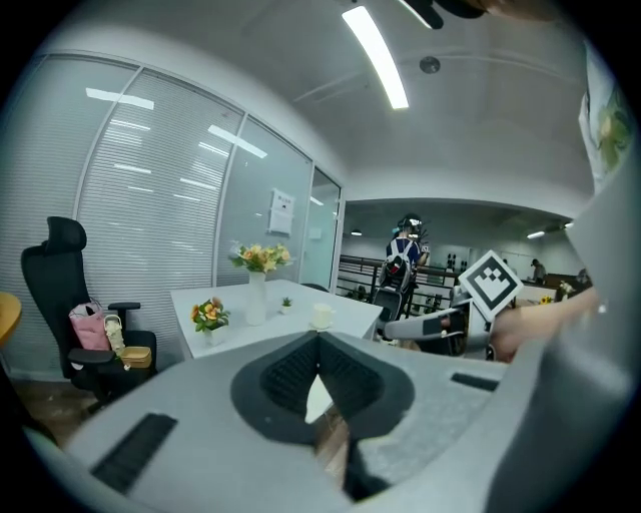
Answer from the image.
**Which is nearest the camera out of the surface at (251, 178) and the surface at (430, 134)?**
the surface at (251, 178)

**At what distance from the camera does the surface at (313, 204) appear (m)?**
roughly 2.16 metres

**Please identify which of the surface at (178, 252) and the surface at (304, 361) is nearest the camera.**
the surface at (304, 361)

